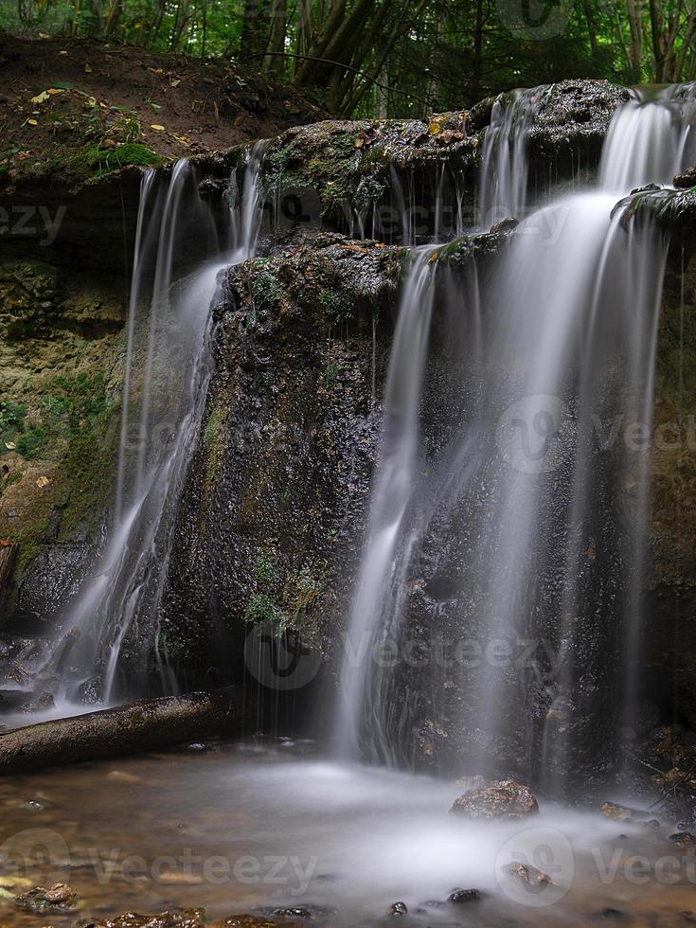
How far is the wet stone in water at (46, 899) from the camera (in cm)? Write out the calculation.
Opposite edges: (15, 902), (77, 895)
Real size ≈ 22.0 cm
Apparent size = sqrt((77 - 15)^2 + (902 - 895)^2) = 62 px
Focal length ≈ 920 px
Depth = focal length * real size / apparent size = 920 * 22.0 / 62 = 326.5 cm
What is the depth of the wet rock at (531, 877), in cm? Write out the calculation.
Opposite edges: (508, 863), (550, 886)
Real size ≈ 18.2 cm
Apparent size = sqrt((550 - 508)^2 + (886 - 863)^2) = 48 px
Depth = focal length * real size / apparent size = 920 * 18.2 / 48 = 348.8 cm
